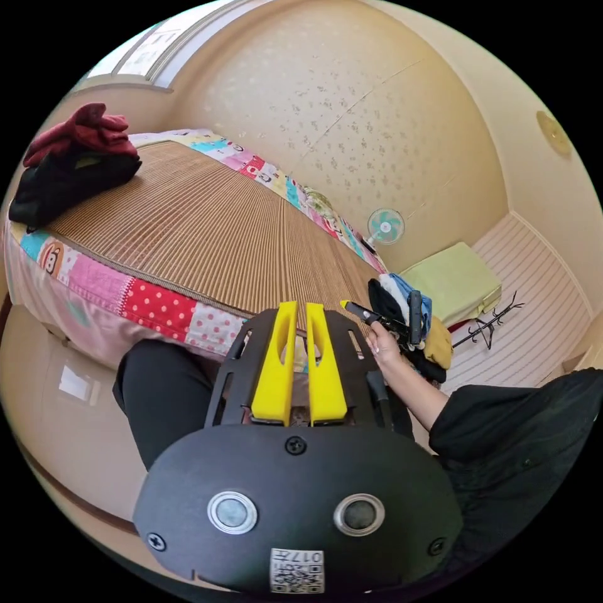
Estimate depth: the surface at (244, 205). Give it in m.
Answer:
Approx. 0.532m
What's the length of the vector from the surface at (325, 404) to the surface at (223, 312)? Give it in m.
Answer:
Approx. 0.243m
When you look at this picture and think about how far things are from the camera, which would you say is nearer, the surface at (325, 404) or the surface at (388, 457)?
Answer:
The surface at (388, 457)
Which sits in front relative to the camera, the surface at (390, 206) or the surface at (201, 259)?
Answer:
The surface at (201, 259)
